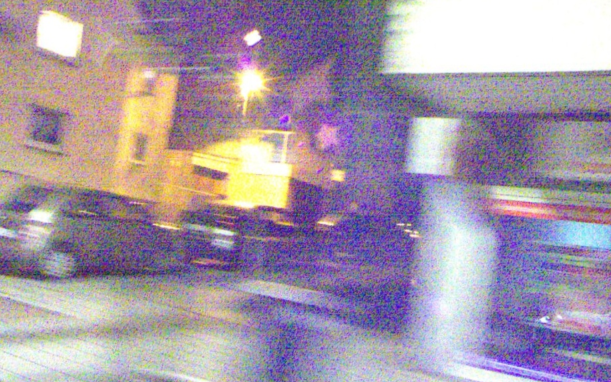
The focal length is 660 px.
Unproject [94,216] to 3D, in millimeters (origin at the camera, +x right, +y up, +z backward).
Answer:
(-3673, -437, -11833)

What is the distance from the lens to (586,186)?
6.80 m

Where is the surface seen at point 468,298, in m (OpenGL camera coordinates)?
(1.85, -1.18, -7.30)

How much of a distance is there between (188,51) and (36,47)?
59.2 feet

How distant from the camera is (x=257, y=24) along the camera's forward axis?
11.0 ft

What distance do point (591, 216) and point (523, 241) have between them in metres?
2.84

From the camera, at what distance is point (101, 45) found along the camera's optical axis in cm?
2145

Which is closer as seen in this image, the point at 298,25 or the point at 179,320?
the point at 298,25

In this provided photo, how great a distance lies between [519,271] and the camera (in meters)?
9.44

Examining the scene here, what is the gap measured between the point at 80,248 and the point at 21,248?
937 millimetres

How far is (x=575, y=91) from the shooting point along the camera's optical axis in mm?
6170

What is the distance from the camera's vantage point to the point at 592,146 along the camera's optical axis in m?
6.70

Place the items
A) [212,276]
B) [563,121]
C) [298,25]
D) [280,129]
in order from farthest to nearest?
[212,276], [563,121], [298,25], [280,129]

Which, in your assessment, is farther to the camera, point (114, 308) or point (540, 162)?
point (114, 308)

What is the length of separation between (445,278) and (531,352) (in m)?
3.23

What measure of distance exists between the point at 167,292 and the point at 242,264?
11752 mm

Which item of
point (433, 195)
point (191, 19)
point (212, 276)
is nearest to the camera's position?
point (191, 19)

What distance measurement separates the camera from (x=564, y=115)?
702 cm

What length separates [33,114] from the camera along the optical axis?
20143mm

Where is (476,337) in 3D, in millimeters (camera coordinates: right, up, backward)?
(1932, -1590, -7245)

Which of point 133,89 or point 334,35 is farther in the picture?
point 133,89

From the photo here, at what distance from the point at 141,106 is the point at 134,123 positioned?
0.64 m

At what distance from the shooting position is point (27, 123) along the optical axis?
19.6 m
